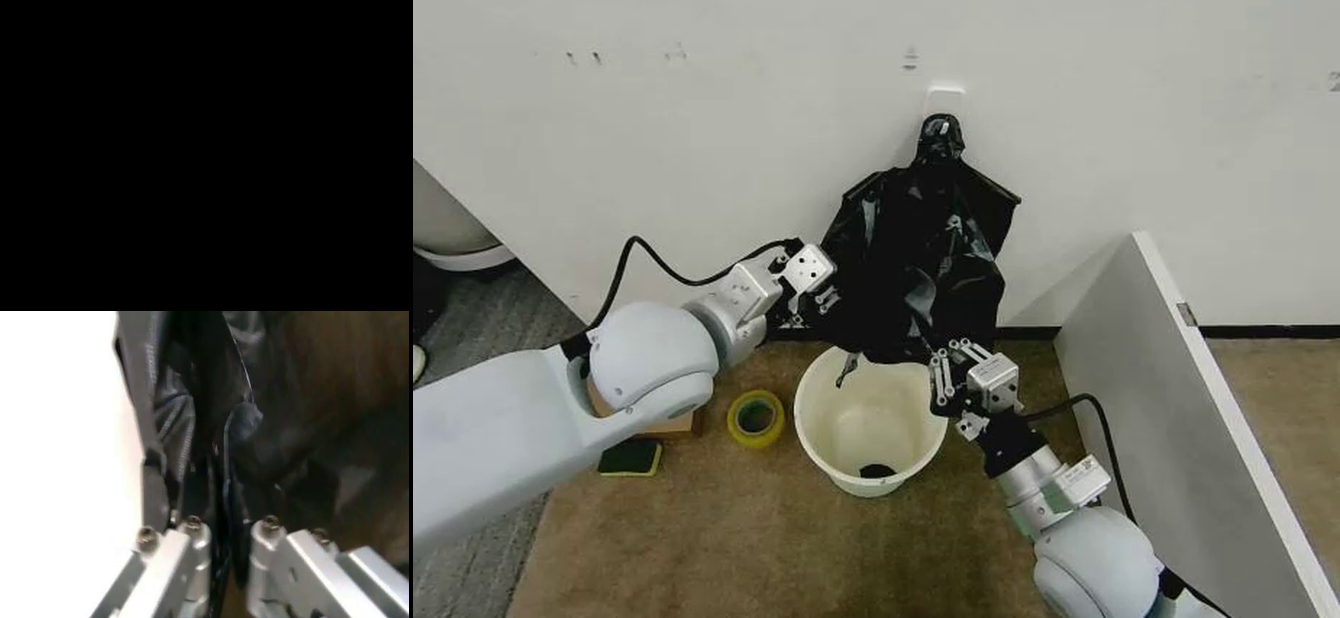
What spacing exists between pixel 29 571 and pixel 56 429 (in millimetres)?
94

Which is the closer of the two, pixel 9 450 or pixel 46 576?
pixel 9 450

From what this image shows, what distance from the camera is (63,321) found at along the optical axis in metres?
0.144

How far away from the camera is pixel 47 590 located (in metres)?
0.195

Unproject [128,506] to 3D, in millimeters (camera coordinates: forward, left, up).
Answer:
(221, 75, -31)

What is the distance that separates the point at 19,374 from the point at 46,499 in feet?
0.231

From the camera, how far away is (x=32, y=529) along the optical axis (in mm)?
171

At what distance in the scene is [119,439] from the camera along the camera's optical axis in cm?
19.3

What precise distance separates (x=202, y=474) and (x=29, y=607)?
0.188 m

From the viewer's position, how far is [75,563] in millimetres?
204

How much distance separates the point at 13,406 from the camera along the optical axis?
141mm

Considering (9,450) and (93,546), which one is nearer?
(9,450)

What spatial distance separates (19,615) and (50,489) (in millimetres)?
91

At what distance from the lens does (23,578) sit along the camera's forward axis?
0.585 ft

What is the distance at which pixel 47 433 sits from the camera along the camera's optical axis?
0.516 ft

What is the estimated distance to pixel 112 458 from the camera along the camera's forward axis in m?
0.194

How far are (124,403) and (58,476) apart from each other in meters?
0.066

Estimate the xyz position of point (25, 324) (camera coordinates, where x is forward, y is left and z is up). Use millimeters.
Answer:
(133, 106, 62)

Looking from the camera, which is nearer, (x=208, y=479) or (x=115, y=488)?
(x=208, y=479)

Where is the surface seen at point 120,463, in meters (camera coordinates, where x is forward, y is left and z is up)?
(0.201, 0.074, 0.001)

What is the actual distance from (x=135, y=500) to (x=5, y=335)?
0.135 metres
